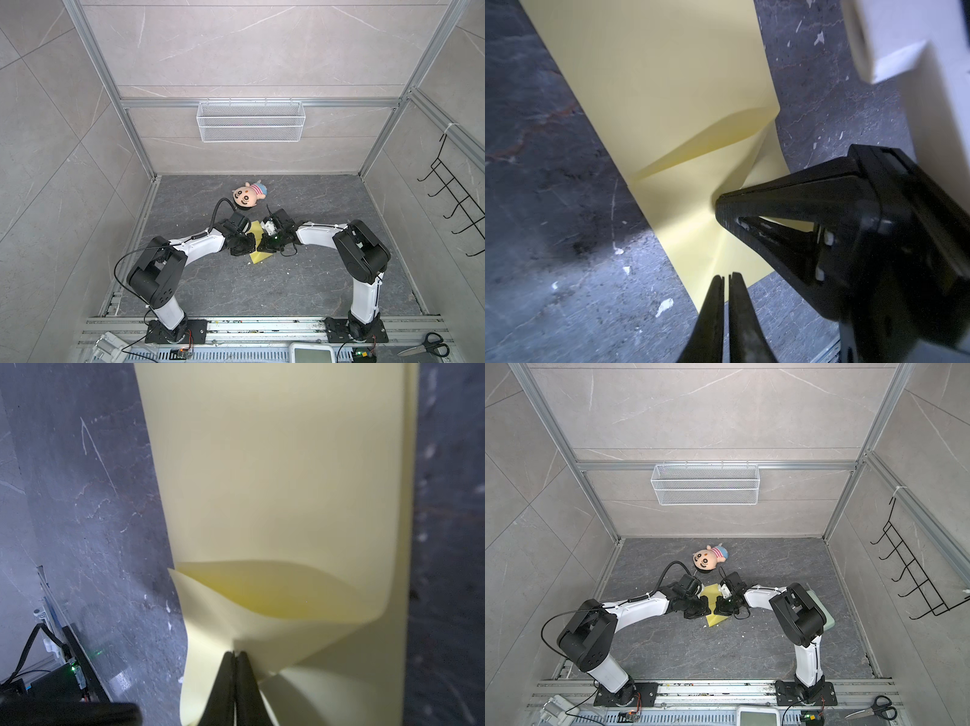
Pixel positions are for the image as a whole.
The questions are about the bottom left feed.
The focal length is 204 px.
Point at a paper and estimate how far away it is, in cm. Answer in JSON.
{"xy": [273, 488], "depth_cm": 6.7}
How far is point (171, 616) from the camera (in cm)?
13.0
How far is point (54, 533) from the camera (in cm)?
30.1
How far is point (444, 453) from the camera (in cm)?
4.2
